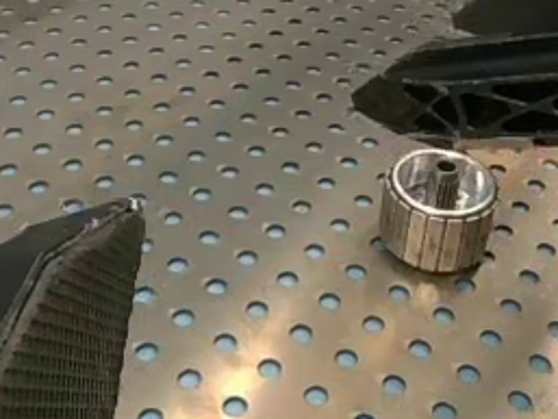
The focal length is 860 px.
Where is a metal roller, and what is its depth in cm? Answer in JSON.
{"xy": [439, 192], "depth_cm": 27.1}
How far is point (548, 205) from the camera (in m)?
0.295
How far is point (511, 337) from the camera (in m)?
0.245
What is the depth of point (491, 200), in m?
0.258
